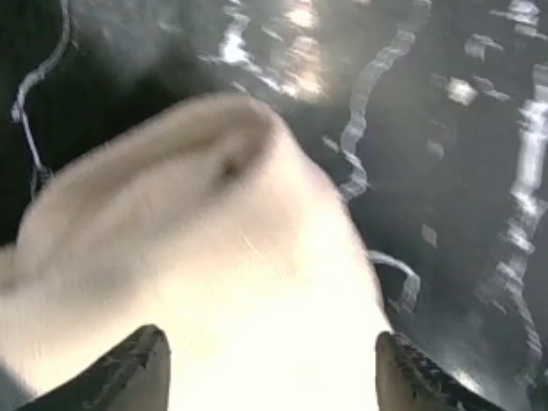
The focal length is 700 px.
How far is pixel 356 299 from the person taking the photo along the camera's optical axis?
0.591 feet

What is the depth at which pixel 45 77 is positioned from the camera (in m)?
0.15

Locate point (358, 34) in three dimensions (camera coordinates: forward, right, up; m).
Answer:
(0.187, 0.022, 0.045)

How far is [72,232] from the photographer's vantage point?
0.15 metres

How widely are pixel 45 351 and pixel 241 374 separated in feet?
0.16

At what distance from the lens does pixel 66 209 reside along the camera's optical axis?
0.16 metres

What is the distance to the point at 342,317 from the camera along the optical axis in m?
0.18

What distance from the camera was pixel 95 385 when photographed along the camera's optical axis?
0.341 feet

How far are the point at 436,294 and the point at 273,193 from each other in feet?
0.36

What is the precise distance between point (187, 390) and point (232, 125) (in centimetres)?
6.6

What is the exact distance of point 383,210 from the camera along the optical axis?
0.21 meters

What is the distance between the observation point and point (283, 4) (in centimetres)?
17.4

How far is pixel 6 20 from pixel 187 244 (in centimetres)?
5.9

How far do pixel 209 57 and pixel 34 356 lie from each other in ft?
0.26

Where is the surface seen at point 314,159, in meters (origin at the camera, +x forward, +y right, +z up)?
(0.194, 0.011, 0.013)

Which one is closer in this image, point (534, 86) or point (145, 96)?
point (145, 96)

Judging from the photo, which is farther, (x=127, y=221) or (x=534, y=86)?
(x=534, y=86)

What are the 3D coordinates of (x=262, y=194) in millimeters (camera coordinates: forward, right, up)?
(151, -2, 2)

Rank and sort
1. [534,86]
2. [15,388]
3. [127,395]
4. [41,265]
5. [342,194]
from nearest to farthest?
[127,395] < [41,265] < [15,388] < [342,194] < [534,86]

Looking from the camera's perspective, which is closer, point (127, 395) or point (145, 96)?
point (127, 395)

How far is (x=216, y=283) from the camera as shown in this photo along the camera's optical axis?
157mm

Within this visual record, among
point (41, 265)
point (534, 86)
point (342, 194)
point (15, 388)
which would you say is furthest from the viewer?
point (534, 86)

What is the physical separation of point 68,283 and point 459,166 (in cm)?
13.0
